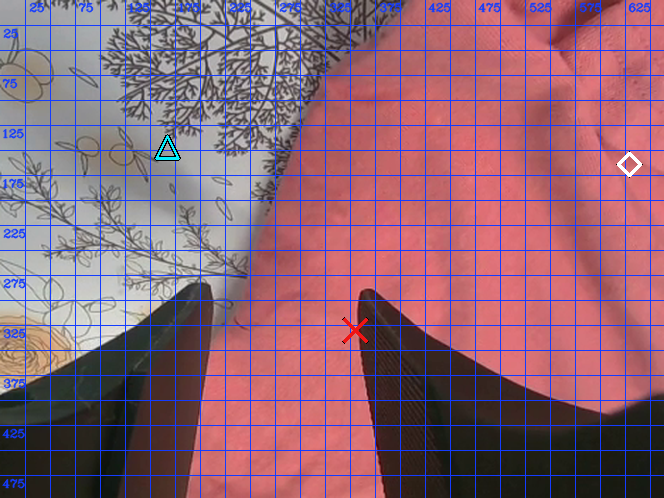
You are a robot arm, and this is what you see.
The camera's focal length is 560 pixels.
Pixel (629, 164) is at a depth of 16.8 cm.
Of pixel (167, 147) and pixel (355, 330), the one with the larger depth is pixel (355, 330).
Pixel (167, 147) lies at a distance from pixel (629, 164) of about 13.3 cm.
